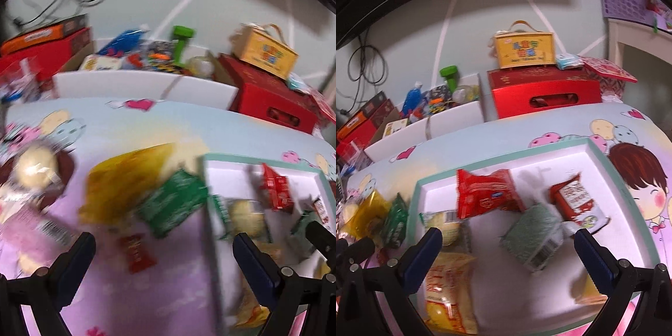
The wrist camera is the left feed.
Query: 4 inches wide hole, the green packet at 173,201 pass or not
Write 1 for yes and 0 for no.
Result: 1
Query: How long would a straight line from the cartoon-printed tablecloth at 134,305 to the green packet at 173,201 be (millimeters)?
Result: 119
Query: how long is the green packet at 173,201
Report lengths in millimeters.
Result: 75
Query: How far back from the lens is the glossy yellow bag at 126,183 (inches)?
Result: 6.0
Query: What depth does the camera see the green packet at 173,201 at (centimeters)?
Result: 18.6
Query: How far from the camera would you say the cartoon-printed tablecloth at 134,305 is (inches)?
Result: 6.0
